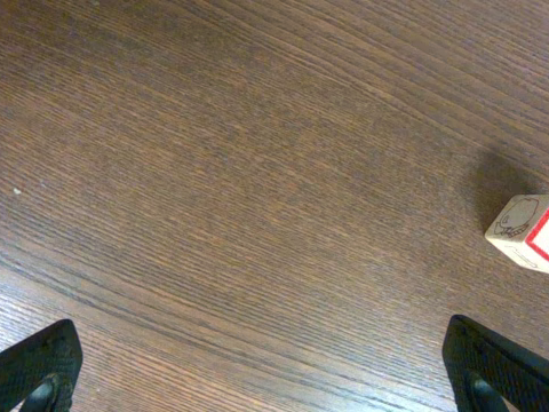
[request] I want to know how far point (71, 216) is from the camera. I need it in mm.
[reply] 194 millimeters
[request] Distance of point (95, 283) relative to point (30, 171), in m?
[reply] 0.069 meters
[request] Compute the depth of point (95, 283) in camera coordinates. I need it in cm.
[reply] 19.5 centimeters
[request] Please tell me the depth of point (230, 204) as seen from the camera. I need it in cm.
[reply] 20.0 centimeters
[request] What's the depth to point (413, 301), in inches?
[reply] 8.2 inches
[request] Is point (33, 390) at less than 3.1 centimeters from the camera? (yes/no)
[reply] No
